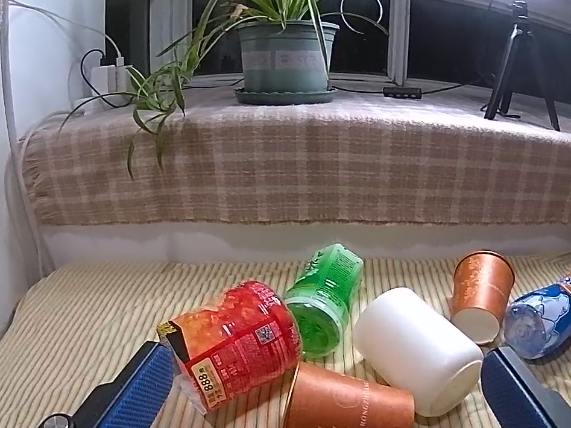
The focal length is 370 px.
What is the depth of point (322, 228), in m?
0.472
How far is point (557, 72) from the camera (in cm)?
111.0
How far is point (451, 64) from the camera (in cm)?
108.8
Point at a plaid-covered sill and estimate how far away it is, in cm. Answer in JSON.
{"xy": [323, 163], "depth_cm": 42.7}
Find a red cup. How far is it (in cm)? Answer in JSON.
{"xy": [236, 343], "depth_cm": 25.8}
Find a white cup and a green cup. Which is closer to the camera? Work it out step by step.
White cup: at (419, 349), depth ≈ 26.4 cm
Green cup: at (326, 298), depth ≈ 32.4 cm
Comparison: 26.4 < 32.4
Closer: white cup
